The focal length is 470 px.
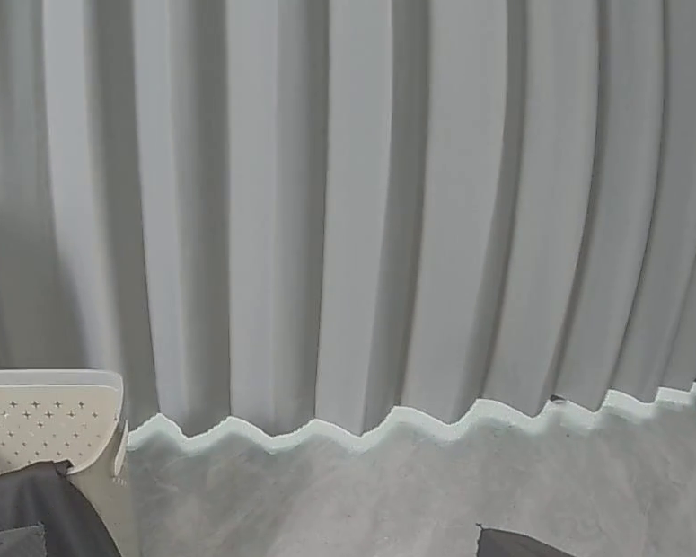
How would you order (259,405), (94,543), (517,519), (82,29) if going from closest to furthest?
1. (94,543)
2. (82,29)
3. (517,519)
4. (259,405)

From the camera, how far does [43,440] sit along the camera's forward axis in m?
0.640

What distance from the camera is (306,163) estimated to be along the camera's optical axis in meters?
0.923

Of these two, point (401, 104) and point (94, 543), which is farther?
point (401, 104)

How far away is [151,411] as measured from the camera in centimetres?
104.9

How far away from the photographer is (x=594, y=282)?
3.747 feet

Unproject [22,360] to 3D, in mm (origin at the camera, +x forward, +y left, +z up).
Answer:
(894, 737, -187)

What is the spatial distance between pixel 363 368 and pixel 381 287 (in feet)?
0.635

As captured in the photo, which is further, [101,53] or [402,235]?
[402,235]

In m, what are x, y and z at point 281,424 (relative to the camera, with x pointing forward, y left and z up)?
(1.059, 0.149, -0.342)

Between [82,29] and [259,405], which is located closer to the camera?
[82,29]

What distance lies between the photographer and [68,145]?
82.8 cm

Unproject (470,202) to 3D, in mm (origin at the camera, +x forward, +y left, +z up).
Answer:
(1008, -264, 162)

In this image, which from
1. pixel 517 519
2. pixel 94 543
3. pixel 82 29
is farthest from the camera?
pixel 517 519

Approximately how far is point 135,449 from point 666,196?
145.7 cm

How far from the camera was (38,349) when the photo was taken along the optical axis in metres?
0.917

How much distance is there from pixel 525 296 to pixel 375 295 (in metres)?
0.398

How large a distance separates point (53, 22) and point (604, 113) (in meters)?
1.225

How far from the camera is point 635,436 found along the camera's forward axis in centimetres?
116.7

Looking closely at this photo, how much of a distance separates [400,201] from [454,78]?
0.285 meters

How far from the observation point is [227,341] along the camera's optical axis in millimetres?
1037

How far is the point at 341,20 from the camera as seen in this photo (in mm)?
881

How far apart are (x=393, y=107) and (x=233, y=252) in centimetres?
44.4
